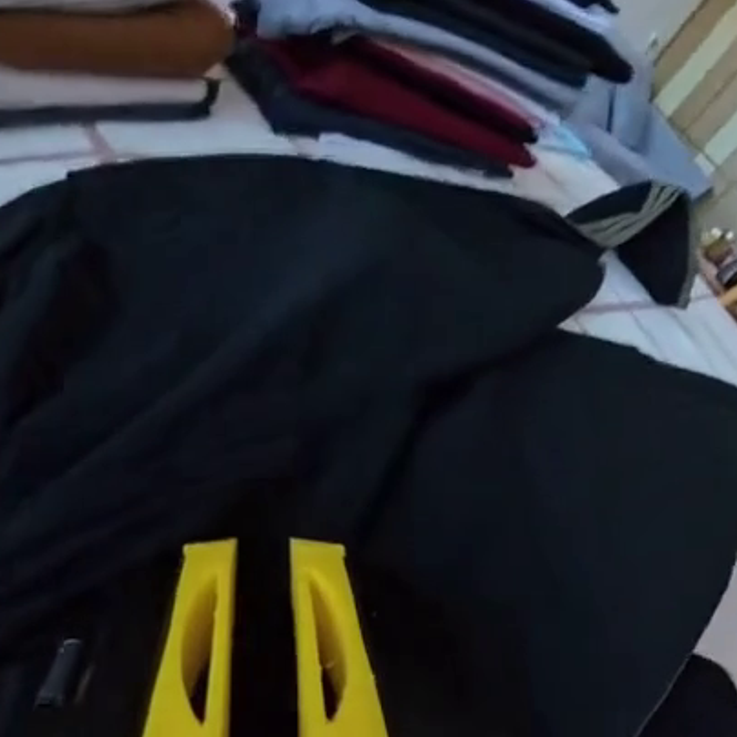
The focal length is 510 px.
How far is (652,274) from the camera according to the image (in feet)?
2.923

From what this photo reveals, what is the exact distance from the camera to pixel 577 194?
3.613 feet

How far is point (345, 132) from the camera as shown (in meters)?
0.654

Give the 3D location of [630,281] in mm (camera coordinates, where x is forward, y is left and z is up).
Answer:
(890, -464, 179)

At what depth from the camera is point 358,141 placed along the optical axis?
678 millimetres

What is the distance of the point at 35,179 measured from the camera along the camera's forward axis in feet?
1.236

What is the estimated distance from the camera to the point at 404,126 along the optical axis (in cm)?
68.4

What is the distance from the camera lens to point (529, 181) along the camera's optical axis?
0.956 m

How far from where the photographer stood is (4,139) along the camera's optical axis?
0.399 meters

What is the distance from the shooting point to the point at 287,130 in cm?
61.0
